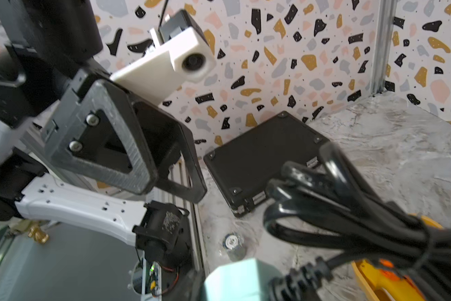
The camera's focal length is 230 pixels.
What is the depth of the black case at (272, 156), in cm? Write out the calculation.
True span ≈ 29.2 cm
Endpoints: (219, 188), (316, 131)
Span in the image = √((316 − 219)² + (188 − 131)²) = 113 px
Depth = focal length × true span / span in the image = 230 × 29.2 / 113 = 59.4 cm
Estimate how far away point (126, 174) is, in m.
0.151
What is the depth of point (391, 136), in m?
0.626
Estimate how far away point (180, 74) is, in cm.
19.9
